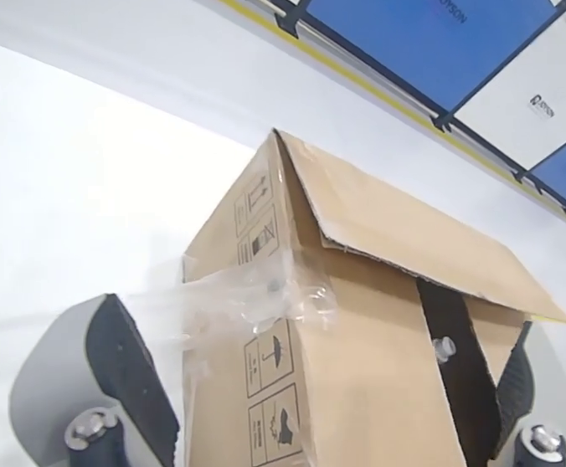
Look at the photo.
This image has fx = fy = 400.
Is pixel (177, 188) nearer than 0.6 meters to the camera or not?
[1] No
[2] Yes
Answer:
[2] Yes
Pixel (11, 170) — depth?
[1] 2.33 meters
[2] 0.65 meters
[3] 1.23 meters
[4] 0.34 meters
Answer:
[4] 0.34 meters
Pick the farther one: pixel (346, 20) or pixel (186, 292).
[1] pixel (346, 20)
[2] pixel (186, 292)
Answer:
[1] pixel (346, 20)
If you stretched a string from pixel (186, 292) straight to pixel (346, 20), how long would it be?
[1] 4.40 meters
[2] 2.51 meters
[3] 13.55 meters
[4] 7.73 meters
Answer:
[2] 2.51 meters
What's the distance to pixel (259, 141) from the camera position?
[1] 1.70 meters
[2] 3.01 meters
[3] 5.32 meters
Answer:
[1] 1.70 meters
Taking 5 meters as the threshold, is pixel (351, 89) beyond it from the camera?
[1] Yes
[2] No
Answer:
[2] No
